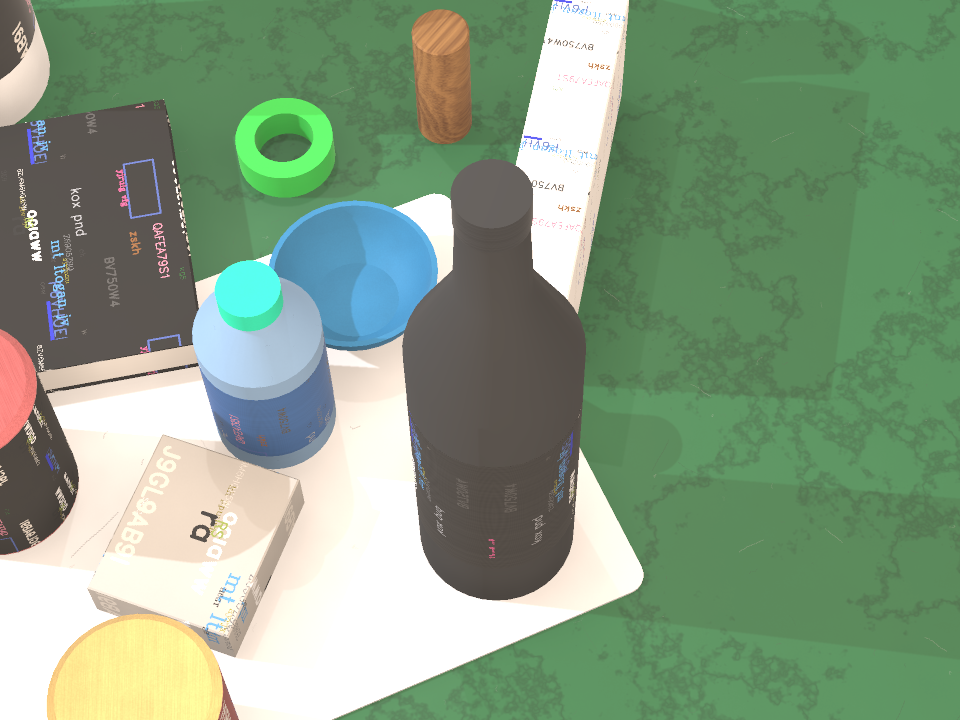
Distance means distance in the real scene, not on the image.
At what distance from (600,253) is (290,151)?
18.1 cm

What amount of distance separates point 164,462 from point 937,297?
40.9cm

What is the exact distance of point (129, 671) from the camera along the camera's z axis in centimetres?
84.2

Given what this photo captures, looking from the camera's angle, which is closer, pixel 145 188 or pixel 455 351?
pixel 455 351

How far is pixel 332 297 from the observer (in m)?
1.05

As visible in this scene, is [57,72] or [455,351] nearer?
[455,351]

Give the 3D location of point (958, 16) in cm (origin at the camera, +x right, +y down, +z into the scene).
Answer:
(27.2, -19.5, 114.0)

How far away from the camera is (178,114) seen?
1115mm

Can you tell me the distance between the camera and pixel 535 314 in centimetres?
78.4

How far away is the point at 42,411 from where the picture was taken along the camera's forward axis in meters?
0.92

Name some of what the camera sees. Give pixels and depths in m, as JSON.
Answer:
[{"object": "cylinder", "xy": [442, 75], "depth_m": 1.047}]

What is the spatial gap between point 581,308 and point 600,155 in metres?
0.09

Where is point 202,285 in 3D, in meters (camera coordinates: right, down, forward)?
(-0.147, -0.039, 1.060)

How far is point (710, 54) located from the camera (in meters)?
1.13

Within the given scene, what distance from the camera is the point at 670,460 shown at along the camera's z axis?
1.01 meters

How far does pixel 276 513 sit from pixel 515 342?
8.96 inches

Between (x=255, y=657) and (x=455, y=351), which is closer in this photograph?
(x=455, y=351)

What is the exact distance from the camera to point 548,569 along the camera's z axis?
963 millimetres
